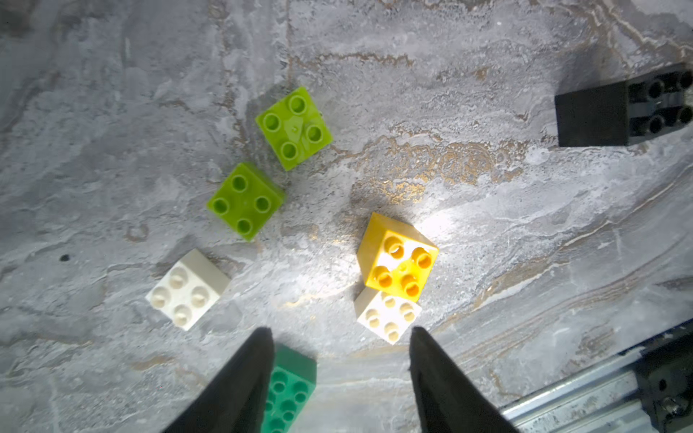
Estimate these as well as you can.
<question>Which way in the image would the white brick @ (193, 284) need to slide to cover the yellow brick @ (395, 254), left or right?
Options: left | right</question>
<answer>right</answer>
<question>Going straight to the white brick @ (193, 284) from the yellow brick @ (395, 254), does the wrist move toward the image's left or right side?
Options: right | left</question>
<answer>left</answer>
